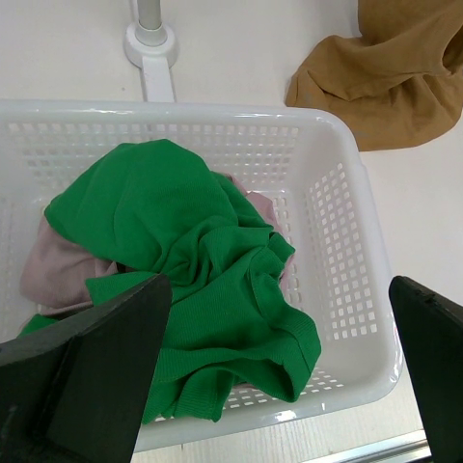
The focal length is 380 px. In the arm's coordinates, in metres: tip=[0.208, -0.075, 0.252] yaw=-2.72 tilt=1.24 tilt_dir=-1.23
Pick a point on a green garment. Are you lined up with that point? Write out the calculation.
Green garment: at (148, 209)
Going straight down, the gripper lands at: (241, 324)
Gap right in the picture ≈ -0.074 m
Gap up in the picture ≈ 0.084 m
Picture right, in the arm's axes = (cos(yaw), sin(yaw)) = (cos(-2.72), sin(-2.72)) = (-0.912, -0.409)
Picture up, in the arm's axes = (-sin(yaw), cos(yaw)) = (0.409, -0.912)
Move = gap right · picture right + gap up · picture up = -0.074 · (-0.912, -0.409) + 0.084 · (0.409, -0.912) = (0.102, -0.046) m
Target = tip + move = (0.208, -0.075) + (0.102, -0.046) = (0.310, -0.121) m
Length of the move = √(0.102² + (-0.046)²) = 0.112 m
Lined up (within 0.02 m)? 0.112 ≥ 0.02, so no
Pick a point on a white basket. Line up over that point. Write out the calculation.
White basket: at (296, 156)
Going straight down, the gripper lands at: (241, 324)
Gap right in the picture ≈ 0.056 m
Gap up in the picture ≈ 0.184 m
Picture right, in the arm's axes = (cos(yaw), sin(yaw)) = (cos(-2.72), sin(-2.72)) = (-0.912, -0.409)
Picture up, in the arm's axes = (-sin(yaw), cos(yaw)) = (0.409, -0.912)
Move = gap right · picture right + gap up · picture up = 0.056 · (-0.912, -0.409) + 0.184 · (0.409, -0.912) = (0.024, -0.191) m
Target = tip + move = (0.208, -0.075) + (0.024, -0.191) = (0.232, -0.266) m
Length of the move = √(0.024² + (-0.191)²) = 0.193 m
Lined up already (within 0.02 m)? 0.193 ≥ 0.02, so no
